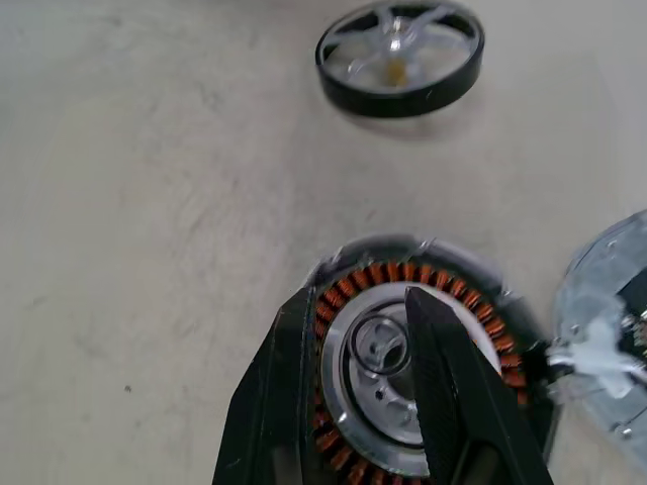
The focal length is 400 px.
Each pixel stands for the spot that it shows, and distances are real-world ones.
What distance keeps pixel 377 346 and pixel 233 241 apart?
0.246 feet

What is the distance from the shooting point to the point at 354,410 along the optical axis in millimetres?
119

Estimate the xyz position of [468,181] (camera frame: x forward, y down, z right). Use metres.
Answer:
(0.198, -0.031, 0.076)

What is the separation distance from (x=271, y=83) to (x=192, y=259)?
113mm

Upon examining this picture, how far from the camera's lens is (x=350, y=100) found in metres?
0.194

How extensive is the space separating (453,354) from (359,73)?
0.594 ft

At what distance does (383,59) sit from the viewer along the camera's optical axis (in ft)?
0.672

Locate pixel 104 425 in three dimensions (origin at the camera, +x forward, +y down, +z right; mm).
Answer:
(128, 59, -68)

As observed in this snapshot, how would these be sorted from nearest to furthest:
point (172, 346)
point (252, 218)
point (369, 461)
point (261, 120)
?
point (369, 461), point (172, 346), point (252, 218), point (261, 120)

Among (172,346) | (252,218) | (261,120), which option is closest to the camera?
(172,346)

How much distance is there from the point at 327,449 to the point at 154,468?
0.055 meters

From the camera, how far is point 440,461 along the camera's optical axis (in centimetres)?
6.8

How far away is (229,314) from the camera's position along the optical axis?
0.151m

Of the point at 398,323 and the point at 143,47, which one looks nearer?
the point at 398,323

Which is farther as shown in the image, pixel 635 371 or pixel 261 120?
pixel 261 120

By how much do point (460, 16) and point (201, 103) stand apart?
5.41 inches

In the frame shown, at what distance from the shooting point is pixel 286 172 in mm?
188

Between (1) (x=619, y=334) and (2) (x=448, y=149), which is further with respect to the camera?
(2) (x=448, y=149)

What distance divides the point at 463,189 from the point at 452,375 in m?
0.144

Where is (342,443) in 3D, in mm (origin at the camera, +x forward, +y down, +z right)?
(115, 58, 8)

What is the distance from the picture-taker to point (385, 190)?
0.189m

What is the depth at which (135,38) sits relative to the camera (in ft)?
0.736

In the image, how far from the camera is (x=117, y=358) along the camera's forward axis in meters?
0.138
